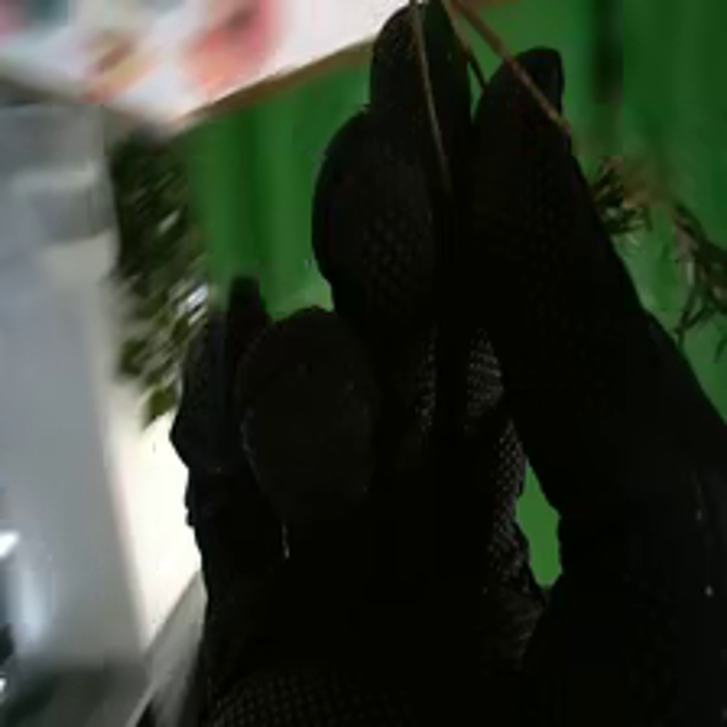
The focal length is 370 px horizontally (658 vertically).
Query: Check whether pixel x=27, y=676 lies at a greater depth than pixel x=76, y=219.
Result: yes
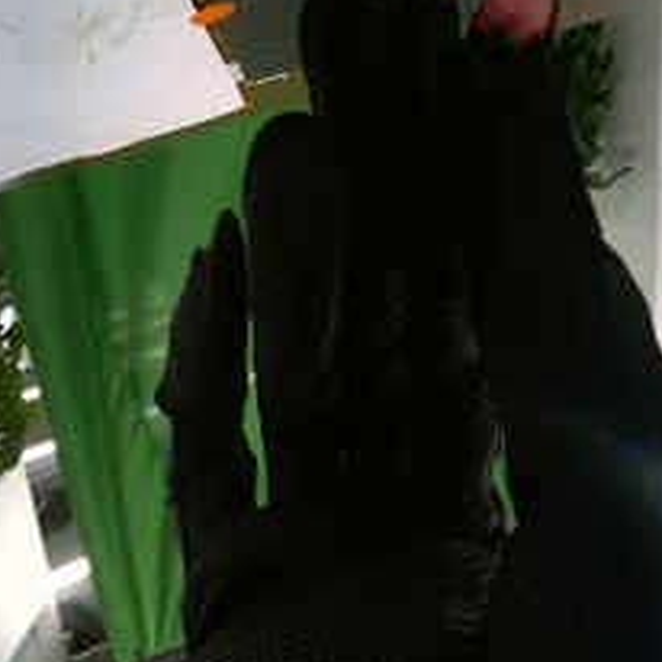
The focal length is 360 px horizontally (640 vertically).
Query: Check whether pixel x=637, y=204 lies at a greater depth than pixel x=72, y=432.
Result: yes
